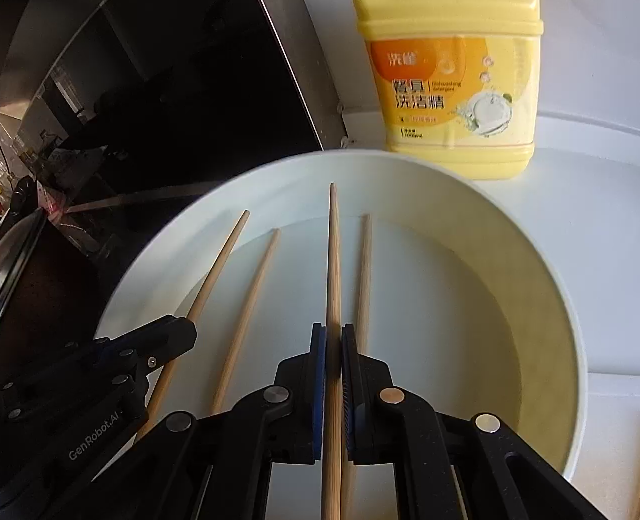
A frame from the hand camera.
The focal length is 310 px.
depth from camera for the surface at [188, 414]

I'd estimate 6.6 centimetres.

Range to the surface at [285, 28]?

Roughly 20.6 centimetres.

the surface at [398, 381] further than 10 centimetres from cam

yes

